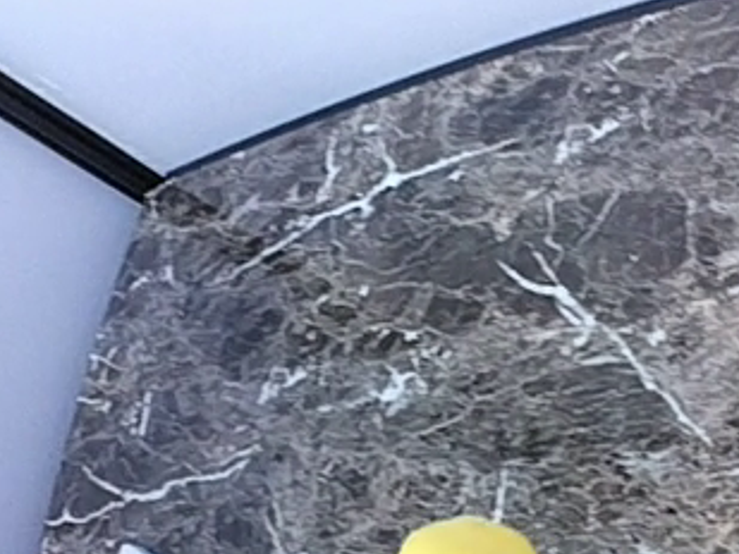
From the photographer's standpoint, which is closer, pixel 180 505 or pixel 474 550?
pixel 474 550

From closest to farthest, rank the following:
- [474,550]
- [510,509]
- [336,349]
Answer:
[474,550] → [510,509] → [336,349]

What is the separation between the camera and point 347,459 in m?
0.470

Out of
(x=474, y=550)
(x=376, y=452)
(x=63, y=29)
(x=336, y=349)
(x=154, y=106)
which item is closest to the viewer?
(x=474, y=550)

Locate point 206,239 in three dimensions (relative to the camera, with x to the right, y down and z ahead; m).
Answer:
(-0.140, -0.033, 0.698)

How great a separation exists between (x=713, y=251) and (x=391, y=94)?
338mm

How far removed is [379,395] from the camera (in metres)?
0.476

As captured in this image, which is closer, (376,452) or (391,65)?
(376,452)

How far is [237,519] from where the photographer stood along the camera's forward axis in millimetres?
509

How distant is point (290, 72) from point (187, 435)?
0.304 meters

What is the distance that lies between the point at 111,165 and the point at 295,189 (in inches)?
11.59

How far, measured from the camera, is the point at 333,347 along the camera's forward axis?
0.523 m

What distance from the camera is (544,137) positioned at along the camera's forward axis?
484 mm

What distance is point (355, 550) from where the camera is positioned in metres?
0.434

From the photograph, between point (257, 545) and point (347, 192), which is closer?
point (257, 545)

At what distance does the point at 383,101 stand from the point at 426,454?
0.296m

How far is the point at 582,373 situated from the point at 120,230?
60.1 cm

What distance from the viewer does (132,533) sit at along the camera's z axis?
583 millimetres

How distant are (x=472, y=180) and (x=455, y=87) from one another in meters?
0.092

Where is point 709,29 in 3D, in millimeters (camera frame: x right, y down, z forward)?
(194, -149, 437)

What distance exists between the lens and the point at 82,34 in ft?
2.222

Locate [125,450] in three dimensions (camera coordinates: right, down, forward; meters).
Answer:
(-0.200, 0.137, 0.639)

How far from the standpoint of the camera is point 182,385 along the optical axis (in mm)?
622
